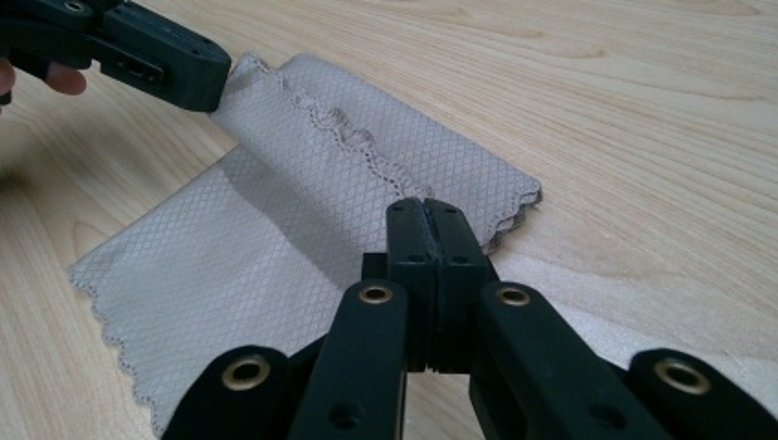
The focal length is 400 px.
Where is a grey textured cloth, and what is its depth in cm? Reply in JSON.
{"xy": [228, 270], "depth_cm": 15.7}
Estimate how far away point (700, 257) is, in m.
0.129
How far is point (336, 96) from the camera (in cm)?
17.5
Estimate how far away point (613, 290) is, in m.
0.128
